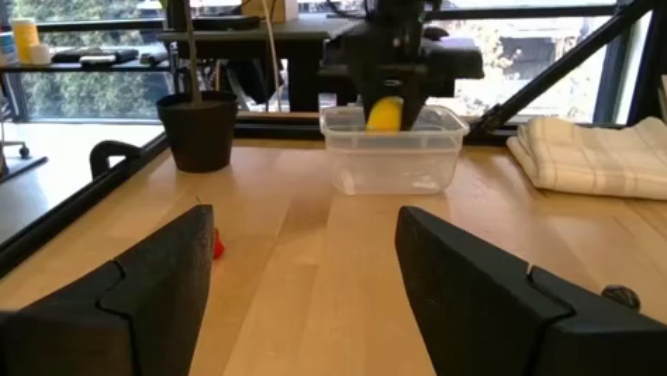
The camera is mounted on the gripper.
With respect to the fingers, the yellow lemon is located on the right.
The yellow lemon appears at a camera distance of 53.5 cm.
